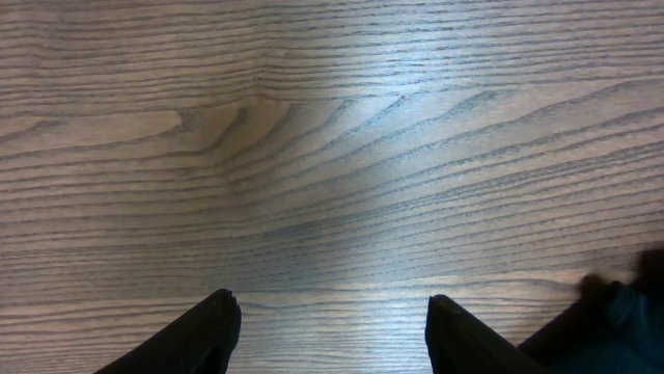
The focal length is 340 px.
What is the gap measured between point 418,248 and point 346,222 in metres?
0.051

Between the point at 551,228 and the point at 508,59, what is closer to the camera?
the point at 508,59

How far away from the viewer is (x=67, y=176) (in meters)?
0.208

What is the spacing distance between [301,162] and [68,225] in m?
0.157

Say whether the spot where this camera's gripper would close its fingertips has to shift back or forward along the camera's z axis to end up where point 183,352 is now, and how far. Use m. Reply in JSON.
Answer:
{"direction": "back", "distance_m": 0.031}

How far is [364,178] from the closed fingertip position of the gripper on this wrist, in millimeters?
123

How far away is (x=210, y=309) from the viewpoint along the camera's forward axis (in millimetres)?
78

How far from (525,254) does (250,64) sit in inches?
8.34

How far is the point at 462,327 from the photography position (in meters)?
0.073

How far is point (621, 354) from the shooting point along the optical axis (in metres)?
0.218

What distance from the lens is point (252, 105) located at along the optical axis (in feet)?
0.651

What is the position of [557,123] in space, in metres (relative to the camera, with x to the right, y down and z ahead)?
(0.136, -0.039, 0.202)

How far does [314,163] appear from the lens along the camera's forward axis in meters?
0.207

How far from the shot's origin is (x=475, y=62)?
194 mm

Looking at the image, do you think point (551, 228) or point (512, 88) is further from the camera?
point (551, 228)

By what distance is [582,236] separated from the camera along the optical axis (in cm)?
22.0

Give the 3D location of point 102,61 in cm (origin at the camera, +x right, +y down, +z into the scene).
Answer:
(-13.3, -7.3, 19.2)

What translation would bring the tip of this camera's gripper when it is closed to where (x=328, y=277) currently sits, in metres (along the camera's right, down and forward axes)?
(-0.002, 0.026, 0.131)

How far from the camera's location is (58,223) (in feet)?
0.705

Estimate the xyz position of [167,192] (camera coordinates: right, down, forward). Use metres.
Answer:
(-0.104, 0.003, 0.211)

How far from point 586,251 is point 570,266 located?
0.014 meters

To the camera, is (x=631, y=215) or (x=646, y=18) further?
(x=631, y=215)

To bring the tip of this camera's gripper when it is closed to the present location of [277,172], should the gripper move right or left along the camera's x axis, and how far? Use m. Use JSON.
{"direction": "left", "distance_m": 0.033}

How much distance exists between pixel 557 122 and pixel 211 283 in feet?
0.796

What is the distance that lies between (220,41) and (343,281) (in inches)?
6.53
